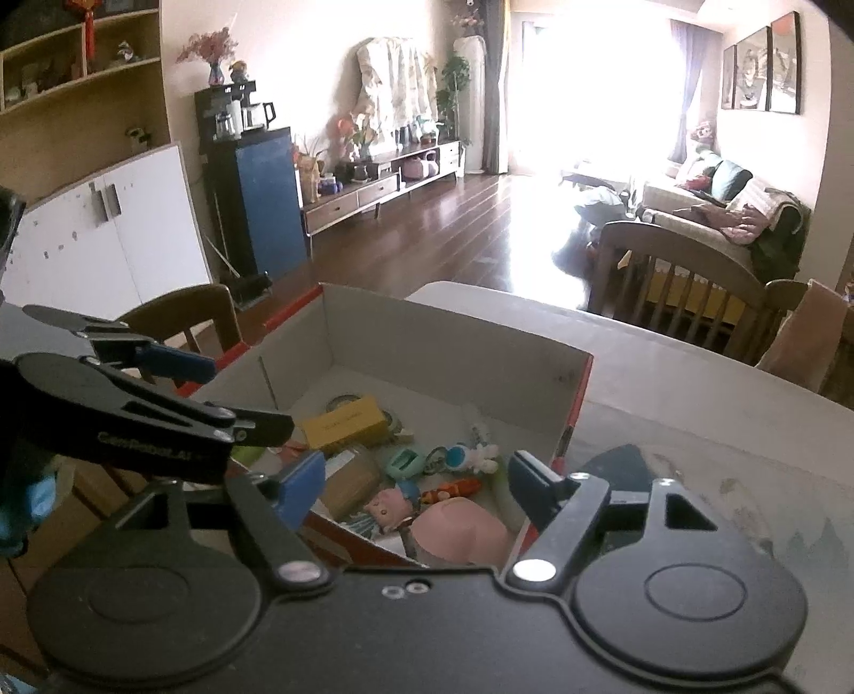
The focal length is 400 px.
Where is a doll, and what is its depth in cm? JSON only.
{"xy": [387, 507], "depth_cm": 28.8}
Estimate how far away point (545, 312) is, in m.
0.546
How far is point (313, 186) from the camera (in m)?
2.337
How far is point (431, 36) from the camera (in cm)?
316.6
